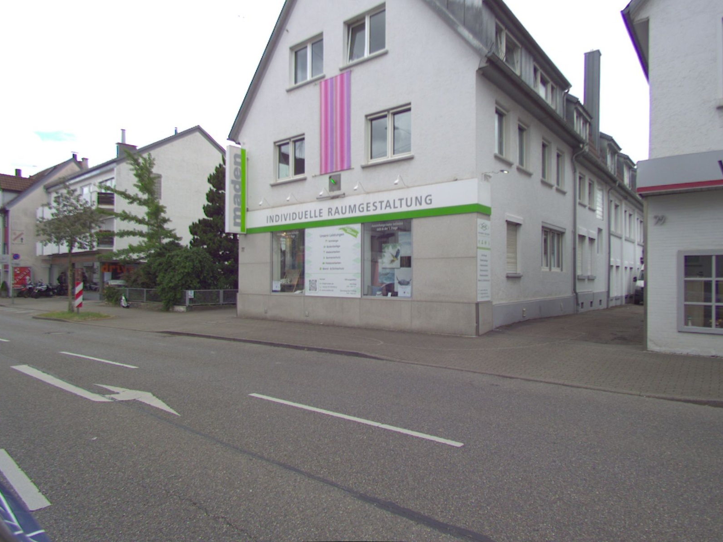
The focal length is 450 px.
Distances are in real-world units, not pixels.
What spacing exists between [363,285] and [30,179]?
161 feet

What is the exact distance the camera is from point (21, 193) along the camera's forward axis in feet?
132

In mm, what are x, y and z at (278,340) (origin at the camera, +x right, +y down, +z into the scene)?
(-2053, 1677, 11166)

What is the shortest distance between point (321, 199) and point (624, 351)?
923 centimetres

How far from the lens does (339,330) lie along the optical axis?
12877 mm

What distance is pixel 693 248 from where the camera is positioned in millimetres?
8387

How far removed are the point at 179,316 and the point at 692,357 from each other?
1676 centimetres

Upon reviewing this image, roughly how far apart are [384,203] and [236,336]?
5.41m

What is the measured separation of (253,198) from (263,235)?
1.58 m

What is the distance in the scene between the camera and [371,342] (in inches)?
422

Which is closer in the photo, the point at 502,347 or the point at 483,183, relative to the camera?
the point at 502,347

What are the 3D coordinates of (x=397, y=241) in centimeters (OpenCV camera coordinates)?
(111, -88, 1398)

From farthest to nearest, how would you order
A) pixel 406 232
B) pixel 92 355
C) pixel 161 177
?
pixel 161 177 > pixel 406 232 > pixel 92 355

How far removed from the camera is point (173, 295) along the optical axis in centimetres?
2006

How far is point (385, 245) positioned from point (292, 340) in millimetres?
4014

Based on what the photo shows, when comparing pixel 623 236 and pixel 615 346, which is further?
pixel 623 236

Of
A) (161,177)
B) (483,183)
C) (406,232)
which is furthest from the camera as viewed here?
(161,177)

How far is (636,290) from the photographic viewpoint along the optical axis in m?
29.8

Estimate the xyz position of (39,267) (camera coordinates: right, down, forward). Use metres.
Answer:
(-27.93, -0.34, 38.78)

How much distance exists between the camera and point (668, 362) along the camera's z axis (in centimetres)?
777

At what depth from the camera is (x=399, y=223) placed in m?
13.7

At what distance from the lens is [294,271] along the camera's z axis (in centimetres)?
1647

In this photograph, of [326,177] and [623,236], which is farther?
[623,236]
